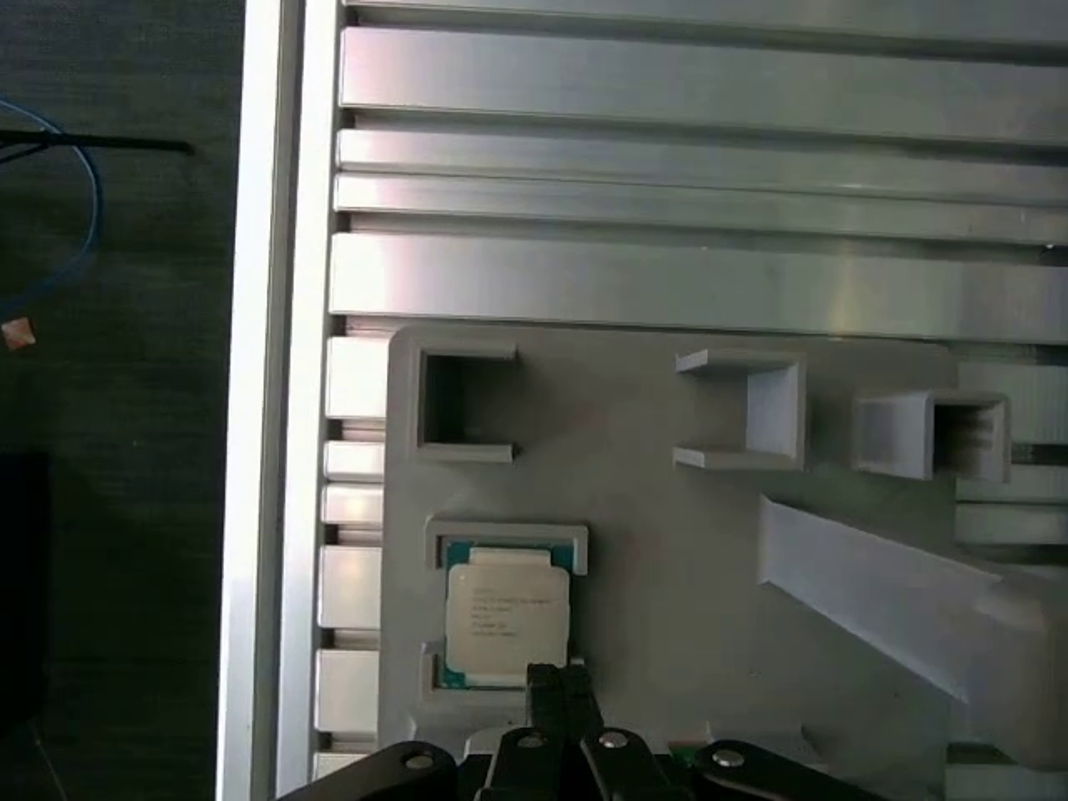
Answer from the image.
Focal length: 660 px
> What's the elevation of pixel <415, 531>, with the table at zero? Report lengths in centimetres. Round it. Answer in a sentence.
Its height is 0 cm.
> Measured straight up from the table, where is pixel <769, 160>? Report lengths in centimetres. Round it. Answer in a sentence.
It's 0 cm up.
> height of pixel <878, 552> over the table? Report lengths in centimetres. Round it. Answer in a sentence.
It's 8 cm up.
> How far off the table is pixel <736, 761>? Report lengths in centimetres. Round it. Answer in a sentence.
It's 15 cm up.
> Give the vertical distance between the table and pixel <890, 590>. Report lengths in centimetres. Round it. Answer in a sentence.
Its height is 8 cm.
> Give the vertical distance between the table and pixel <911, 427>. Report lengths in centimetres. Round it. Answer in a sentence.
It's 4 cm up.
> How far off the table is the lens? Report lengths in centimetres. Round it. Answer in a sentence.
It's 25 cm up.
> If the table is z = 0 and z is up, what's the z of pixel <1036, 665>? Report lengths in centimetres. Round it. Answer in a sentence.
It's 14 cm up.
